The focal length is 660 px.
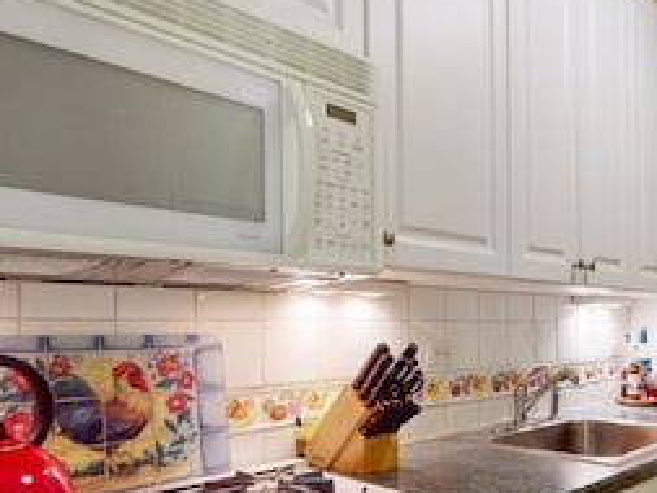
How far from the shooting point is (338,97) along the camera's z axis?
1.18m

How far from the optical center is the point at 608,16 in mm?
1966

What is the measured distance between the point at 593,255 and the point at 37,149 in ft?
4.71

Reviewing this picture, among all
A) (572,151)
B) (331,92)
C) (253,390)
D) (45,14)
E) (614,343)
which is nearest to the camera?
(45,14)

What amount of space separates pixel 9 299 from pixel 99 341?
151mm

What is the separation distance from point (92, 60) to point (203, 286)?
54 centimetres

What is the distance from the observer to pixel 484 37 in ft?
5.13

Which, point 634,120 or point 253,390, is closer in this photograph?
point 253,390

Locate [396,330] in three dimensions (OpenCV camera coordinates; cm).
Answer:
(19, 22, 172)

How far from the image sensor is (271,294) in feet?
4.95

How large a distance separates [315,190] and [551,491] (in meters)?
0.70

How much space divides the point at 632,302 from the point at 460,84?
1470mm

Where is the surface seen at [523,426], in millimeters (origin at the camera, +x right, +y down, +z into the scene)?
(595, 549, 1879)

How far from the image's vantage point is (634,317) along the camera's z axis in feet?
8.22

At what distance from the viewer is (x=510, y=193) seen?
5.20ft

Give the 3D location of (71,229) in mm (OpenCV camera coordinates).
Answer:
(-306, -14, 928)

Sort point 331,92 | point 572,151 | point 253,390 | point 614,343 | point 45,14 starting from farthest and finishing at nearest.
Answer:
point 614,343, point 572,151, point 253,390, point 331,92, point 45,14

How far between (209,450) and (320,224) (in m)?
0.54

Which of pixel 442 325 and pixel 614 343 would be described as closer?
pixel 442 325

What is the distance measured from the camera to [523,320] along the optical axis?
80.5 inches

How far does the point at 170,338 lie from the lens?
53.4 inches

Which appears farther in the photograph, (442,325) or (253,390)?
(442,325)

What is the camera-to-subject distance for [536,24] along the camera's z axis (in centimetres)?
172
